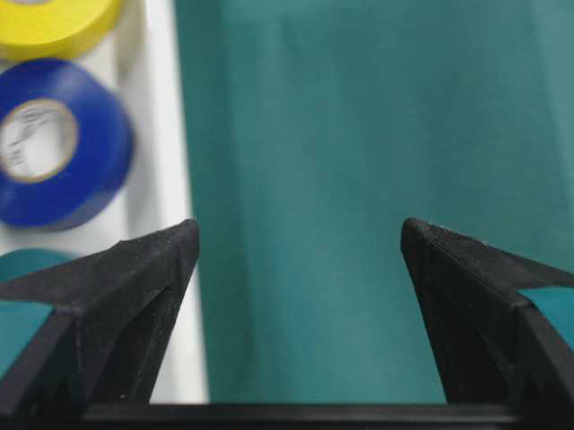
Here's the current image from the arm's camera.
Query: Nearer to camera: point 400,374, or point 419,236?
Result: point 419,236
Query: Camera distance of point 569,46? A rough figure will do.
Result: 0.24 m
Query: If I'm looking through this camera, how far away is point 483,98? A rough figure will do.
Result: 0.24 m
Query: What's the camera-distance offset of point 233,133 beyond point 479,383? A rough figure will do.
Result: 0.13 m
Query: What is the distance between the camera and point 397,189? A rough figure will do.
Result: 0.24 m
